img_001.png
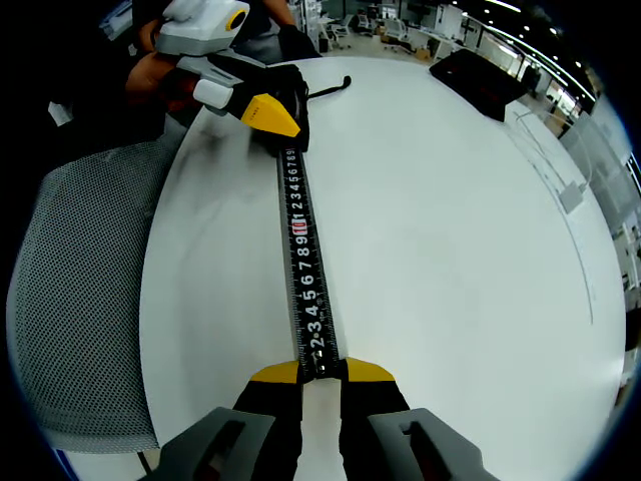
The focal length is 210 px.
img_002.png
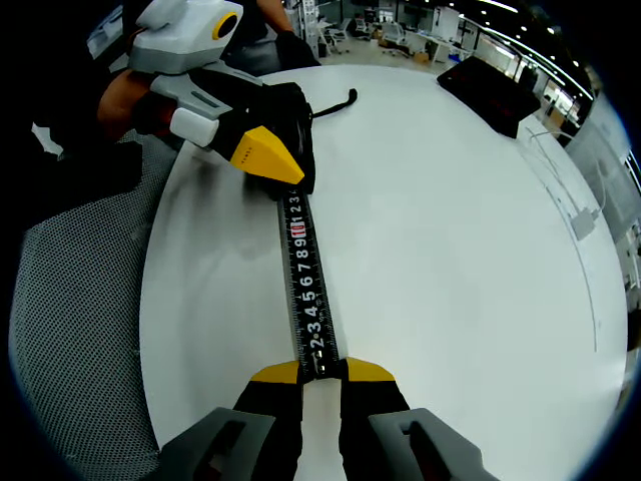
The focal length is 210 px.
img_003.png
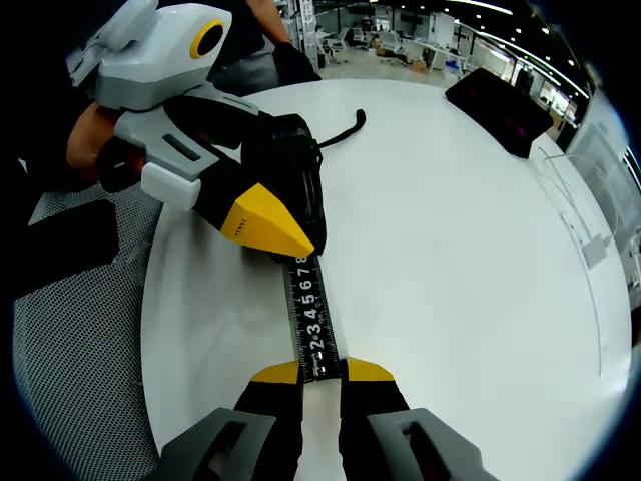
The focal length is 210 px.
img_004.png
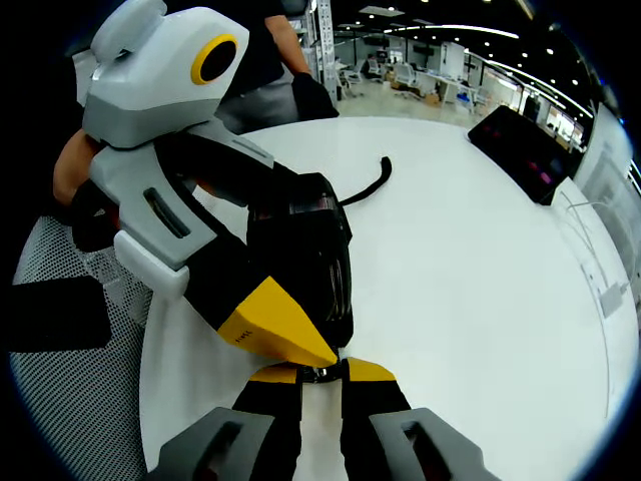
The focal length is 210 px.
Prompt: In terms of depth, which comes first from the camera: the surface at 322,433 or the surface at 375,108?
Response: The surface at 322,433

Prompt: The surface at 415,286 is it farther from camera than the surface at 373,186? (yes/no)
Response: No

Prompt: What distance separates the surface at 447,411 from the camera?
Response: About 97 millimetres

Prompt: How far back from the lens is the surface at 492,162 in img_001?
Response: About 187 millimetres

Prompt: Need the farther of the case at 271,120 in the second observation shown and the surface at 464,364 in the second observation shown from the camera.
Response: The case at 271,120 in the second observation shown

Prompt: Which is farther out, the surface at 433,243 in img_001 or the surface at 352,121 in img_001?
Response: The surface at 352,121 in img_001

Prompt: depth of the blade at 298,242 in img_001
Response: About 144 millimetres

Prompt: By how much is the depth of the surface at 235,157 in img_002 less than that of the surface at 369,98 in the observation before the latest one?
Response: 182 millimetres

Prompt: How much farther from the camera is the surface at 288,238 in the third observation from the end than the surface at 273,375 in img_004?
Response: 62 millimetres

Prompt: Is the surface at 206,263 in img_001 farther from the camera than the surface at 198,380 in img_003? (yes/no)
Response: Yes

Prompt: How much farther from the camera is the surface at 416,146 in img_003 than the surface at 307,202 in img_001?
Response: 58 millimetres

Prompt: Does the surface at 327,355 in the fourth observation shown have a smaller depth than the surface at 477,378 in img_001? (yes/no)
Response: Yes

